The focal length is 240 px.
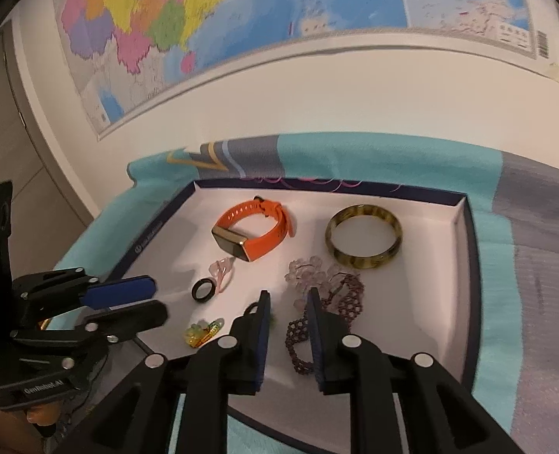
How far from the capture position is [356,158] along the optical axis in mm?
236

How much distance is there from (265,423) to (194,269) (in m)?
0.148

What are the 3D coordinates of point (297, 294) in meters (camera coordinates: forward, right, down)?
(0.162, 0.013, 0.048)

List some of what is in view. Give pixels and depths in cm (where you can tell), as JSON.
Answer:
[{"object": "watch", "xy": [253, 234]}, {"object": "tray", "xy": [465, 242], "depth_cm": 13.1}, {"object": "purple bracelet", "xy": [300, 343]}]

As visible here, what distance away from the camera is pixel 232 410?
95mm

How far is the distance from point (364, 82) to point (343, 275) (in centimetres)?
18.6

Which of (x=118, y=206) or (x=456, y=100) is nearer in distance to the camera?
(x=456, y=100)

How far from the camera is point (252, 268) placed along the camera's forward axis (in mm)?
191

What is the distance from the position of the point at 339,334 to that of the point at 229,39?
1.010ft

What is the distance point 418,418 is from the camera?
43mm

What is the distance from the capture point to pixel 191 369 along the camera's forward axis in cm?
6.2

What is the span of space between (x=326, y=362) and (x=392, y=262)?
11.1 cm

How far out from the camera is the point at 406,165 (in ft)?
0.688

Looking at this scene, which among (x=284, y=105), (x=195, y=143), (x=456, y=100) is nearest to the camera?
(x=456, y=100)

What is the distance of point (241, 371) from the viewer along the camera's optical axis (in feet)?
0.218

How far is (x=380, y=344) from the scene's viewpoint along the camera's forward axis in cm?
12.0

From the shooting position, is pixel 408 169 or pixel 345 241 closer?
pixel 345 241

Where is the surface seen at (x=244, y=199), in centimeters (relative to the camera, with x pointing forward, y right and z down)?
(25.9, -3.8, -3.0)
